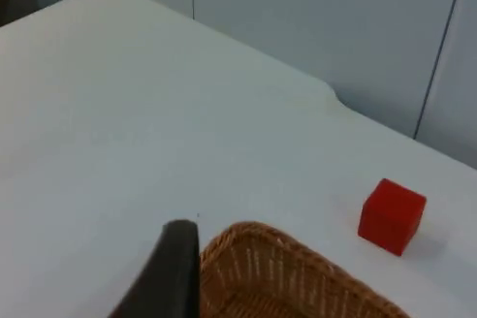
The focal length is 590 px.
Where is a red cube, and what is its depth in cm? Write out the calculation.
Location: (392, 215)
Opposite edges: (376, 245), (405, 187)
Size in the image = sqrt((405 - 376)^2 + (245 - 187)^2) = 65 px
Actual size: about 6.7 cm
Distance = focal length * actual size / size in the image = 590 * 6.7 / 65 = 60.8 cm
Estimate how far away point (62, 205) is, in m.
0.669
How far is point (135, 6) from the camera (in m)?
1.031
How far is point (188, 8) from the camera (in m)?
0.986
